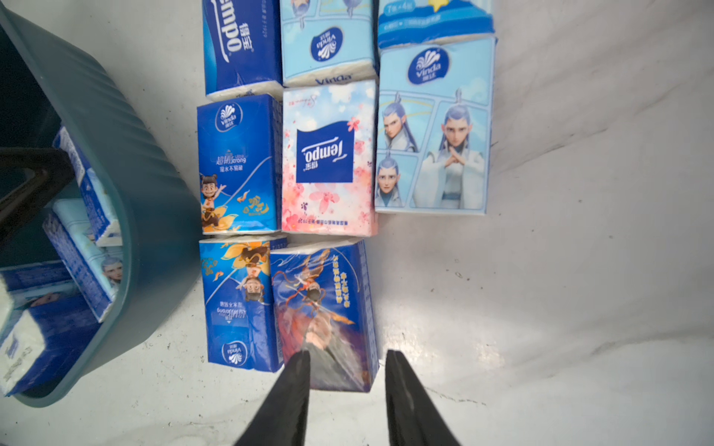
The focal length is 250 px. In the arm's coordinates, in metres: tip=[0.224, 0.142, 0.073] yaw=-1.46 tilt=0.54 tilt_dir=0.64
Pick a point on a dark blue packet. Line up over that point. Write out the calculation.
Dark blue packet: pixel (328, 301)
Spot straight below the gripper: (368, 326)
Gap right in the picture: about -0.021 m
Gap up in the picture: about 0.011 m
Picture right, in the arm's axes = (cos(yaw), sin(yaw)) = (cos(-1.46), sin(-1.46)) = (0.111, -0.994)
Picture up, in the arm's axes = (-sin(yaw), cos(yaw)) = (0.994, 0.111)
Move = gap right * picture right + gap up * picture up = -0.021 * (0.111, -0.994) + 0.011 * (0.994, 0.111) = (0.009, 0.022) m
Goal = tip + move = (0.224, 0.142) + (0.009, 0.022) = (0.233, 0.164) m
Length of the move = sqrt(0.009^2 + 0.022^2) = 0.024 m
Lined up before moving (within 0.02 m)? 0.024 >= 0.02, so no
